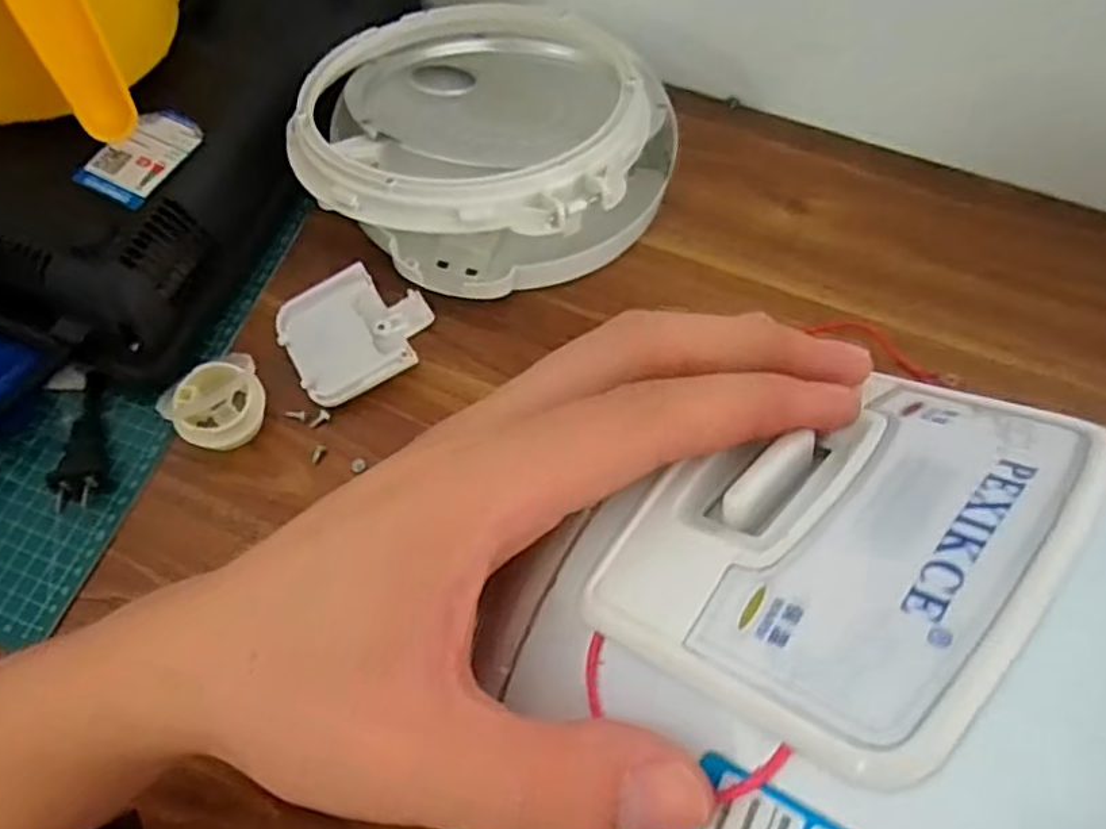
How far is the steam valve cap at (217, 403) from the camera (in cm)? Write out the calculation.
Edge pixels: (157, 402), (266, 402)
Physical span ~ 5.7 cm
Span in the image = 266 - 157 = 109 px
Focal length ~ 780 px
Distance from the camera = focal length * physical span / span in the image = 780 * 5.7 / 109 = 40.8 cm
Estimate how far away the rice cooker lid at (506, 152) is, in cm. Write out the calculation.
Edge pixels: (286, 147), (679, 147)
Physical span ~ 22.5 cm
Span in the image = 679 - 286 = 393 px
Distance from the camera = focal length * physical span / span in the image = 780 * 22.5 / 393 = 44.7 cm
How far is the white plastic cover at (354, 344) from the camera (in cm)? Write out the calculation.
Edge pixels: (294, 367), (422, 296)
Physical span ~ 8.2 cm
Span in the image = sqrt((422 - 294)**2 + (367 - 296)**2) = 146 px
Distance from the camera = focal length * physical span / span in the image = 780 * 8.2 / 146 = 43.8 cm
